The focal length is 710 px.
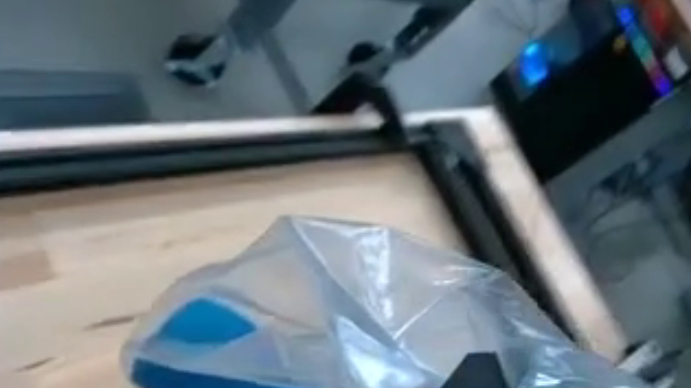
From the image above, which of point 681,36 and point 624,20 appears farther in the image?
point 624,20

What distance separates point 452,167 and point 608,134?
1713mm

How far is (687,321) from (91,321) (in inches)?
111.94

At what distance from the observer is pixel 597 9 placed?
2.414 metres

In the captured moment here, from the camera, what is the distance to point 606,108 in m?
2.266

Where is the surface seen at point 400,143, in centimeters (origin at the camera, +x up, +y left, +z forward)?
(4.6, -5.4, 67.4)

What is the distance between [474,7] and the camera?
9.832 feet

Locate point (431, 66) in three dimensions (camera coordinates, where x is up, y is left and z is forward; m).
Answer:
(0.438, -0.306, 2.504)

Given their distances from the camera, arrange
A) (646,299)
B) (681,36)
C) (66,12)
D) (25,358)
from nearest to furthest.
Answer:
(25,358) → (66,12) → (681,36) → (646,299)

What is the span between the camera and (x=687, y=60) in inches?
74.67

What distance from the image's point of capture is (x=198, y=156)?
523 millimetres

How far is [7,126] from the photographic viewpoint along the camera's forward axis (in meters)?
0.818

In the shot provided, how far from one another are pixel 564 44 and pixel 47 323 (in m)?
2.388

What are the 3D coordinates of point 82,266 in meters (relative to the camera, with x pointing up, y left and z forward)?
(-0.044, 0.153, 0.438)

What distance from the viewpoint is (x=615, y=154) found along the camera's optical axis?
2236 millimetres

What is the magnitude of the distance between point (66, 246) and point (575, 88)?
86.75 inches

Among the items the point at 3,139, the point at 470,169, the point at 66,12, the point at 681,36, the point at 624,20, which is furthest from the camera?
the point at 624,20

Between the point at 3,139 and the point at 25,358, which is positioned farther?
the point at 3,139

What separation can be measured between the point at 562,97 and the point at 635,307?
2.777 feet

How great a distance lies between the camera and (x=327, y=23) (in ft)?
7.355

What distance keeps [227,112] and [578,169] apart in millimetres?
1203

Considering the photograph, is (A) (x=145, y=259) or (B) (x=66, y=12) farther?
(B) (x=66, y=12)

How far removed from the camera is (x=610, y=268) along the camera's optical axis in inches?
101.58
